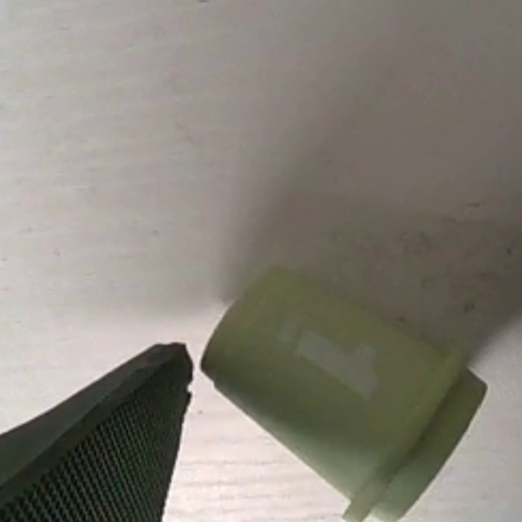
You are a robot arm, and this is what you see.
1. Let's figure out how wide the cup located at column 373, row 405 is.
0.027 m
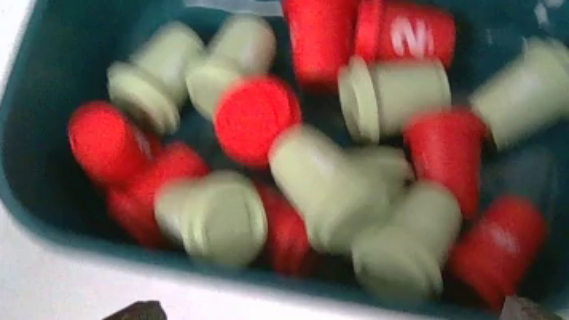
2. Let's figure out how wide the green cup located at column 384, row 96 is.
0.032 m
